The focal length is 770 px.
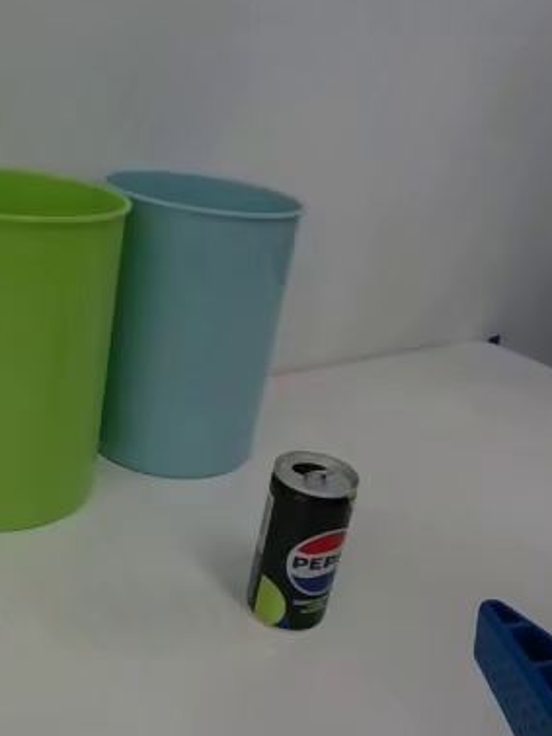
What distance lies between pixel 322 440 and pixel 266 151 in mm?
270

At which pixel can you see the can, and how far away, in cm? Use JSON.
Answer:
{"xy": [303, 541], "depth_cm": 42.4}

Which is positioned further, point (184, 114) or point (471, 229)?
point (471, 229)

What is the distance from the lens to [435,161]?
2.918 ft

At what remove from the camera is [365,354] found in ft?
3.125

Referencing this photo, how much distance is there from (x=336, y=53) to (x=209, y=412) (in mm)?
362

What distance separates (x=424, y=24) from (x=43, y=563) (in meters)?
0.621

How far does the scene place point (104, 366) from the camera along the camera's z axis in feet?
1.677

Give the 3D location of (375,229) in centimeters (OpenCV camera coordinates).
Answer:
(10.8, -15.1, 87.0)

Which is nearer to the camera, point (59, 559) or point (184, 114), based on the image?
point (59, 559)

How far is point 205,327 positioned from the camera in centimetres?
55.4

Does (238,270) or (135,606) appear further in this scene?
(238,270)

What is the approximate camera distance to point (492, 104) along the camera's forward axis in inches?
35.81

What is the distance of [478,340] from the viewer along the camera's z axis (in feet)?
3.670

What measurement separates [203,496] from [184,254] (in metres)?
0.189

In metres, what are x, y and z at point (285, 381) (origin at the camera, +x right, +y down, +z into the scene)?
(0.009, 0.016, 0.835)

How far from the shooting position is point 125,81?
59.2cm

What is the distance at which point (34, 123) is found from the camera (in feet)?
1.832
